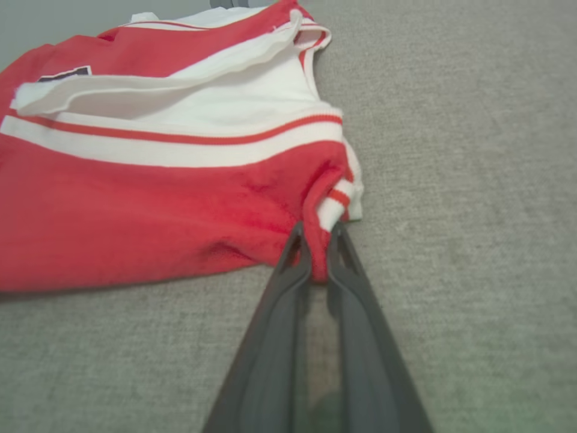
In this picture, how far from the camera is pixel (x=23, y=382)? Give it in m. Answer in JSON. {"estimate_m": 0.097}
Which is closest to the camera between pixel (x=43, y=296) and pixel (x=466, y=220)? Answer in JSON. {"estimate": "pixel (x=466, y=220)"}
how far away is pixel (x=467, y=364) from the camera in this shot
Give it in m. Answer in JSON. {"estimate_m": 0.068}
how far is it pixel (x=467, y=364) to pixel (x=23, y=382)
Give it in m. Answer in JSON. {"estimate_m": 0.131}
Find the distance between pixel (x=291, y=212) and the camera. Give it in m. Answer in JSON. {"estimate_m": 0.101}
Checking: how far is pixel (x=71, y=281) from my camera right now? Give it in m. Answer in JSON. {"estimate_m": 0.106}
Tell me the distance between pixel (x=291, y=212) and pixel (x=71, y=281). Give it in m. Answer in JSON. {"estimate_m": 0.078}
